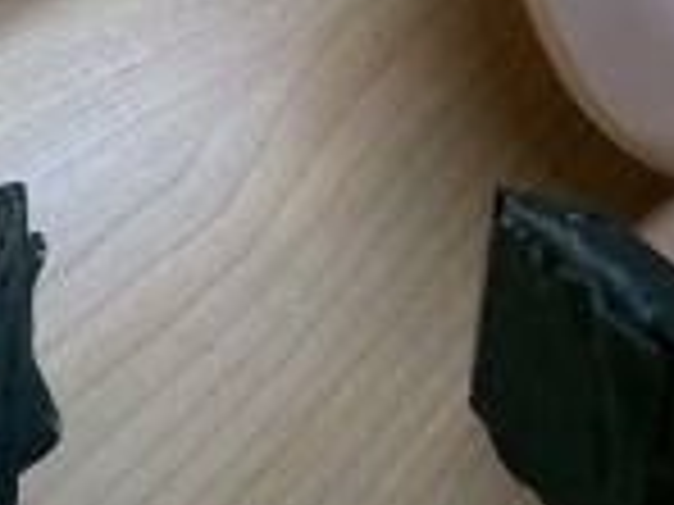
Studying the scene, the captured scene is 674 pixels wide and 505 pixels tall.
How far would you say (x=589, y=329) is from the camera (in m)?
0.089

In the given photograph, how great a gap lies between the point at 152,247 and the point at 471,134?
0.264 feet

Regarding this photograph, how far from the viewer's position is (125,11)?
0.191 metres

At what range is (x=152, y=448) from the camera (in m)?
0.163

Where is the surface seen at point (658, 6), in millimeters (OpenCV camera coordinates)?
(50, -40, 170)

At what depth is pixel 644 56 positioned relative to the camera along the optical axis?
0.176m

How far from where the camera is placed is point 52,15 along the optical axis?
18.2cm

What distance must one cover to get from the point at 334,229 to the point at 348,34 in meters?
0.047

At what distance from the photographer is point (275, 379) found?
7.02 inches

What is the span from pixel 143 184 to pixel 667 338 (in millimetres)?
118

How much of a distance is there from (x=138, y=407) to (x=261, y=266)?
37mm

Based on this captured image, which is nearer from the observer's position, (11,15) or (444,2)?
(11,15)

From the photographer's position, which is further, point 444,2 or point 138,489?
point 444,2

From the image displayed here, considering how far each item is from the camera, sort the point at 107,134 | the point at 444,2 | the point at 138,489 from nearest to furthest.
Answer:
the point at 138,489, the point at 107,134, the point at 444,2

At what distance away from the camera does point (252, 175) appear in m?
0.191

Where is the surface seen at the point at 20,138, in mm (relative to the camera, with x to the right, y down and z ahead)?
(-57, -20, 171)

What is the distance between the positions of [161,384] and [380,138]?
0.241 feet

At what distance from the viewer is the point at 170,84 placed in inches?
7.49

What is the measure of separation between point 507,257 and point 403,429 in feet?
0.301

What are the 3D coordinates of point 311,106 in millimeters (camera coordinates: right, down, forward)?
(-6, -30, 204)

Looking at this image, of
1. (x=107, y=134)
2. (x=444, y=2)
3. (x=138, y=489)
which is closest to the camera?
(x=138, y=489)

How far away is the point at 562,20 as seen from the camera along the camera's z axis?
0.588 feet
